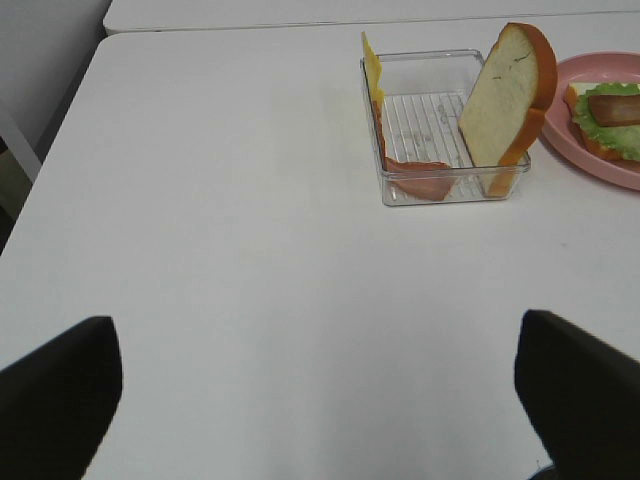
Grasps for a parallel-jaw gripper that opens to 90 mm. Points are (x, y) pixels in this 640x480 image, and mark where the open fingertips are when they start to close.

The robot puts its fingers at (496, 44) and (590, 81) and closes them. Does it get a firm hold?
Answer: No

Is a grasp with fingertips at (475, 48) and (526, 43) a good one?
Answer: Yes

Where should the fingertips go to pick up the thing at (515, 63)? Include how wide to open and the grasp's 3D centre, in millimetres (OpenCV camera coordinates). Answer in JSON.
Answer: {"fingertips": [[476, 47], [564, 80]], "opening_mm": 83, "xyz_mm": [178, -138, 442]}

